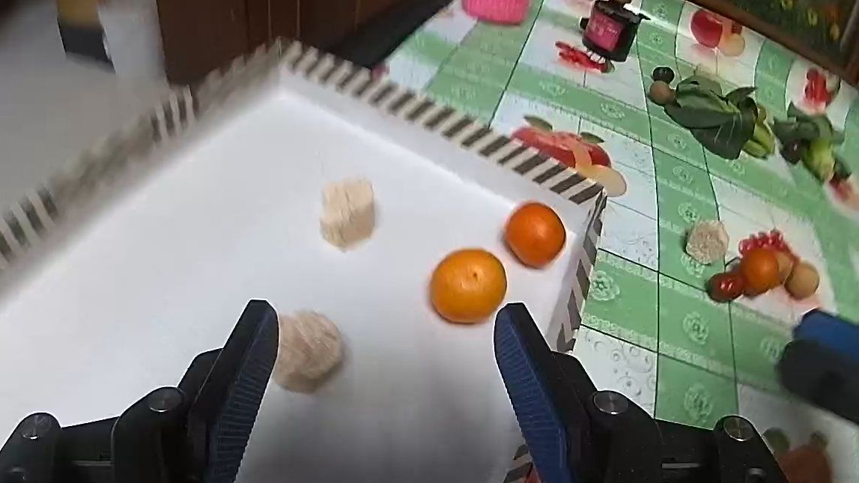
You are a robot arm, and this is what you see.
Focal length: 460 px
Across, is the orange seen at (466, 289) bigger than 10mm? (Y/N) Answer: Y.
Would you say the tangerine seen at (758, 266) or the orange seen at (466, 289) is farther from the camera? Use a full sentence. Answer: Looking at the tangerine seen at (758, 266) and the orange seen at (466, 289), the one further back is the tangerine.
